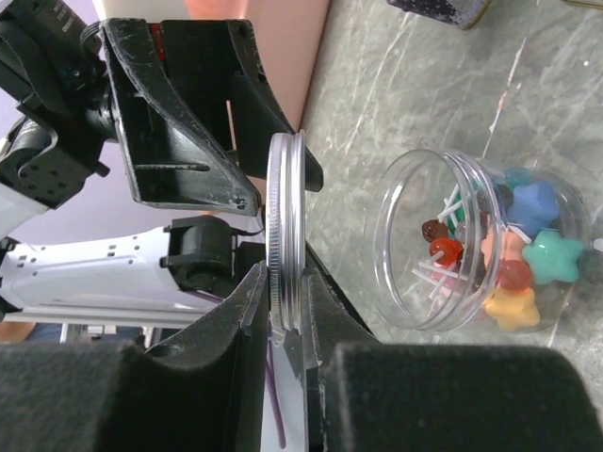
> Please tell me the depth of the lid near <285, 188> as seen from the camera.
The camera is 5.4 inches from the lid near <285, 188>.
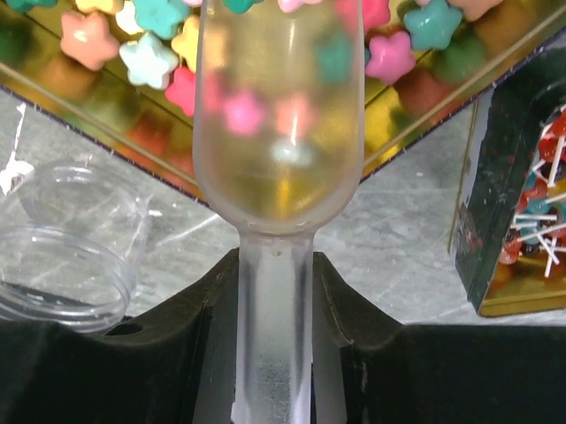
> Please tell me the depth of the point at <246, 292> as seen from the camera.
The camera is 5.0 inches from the point at <246, 292>.
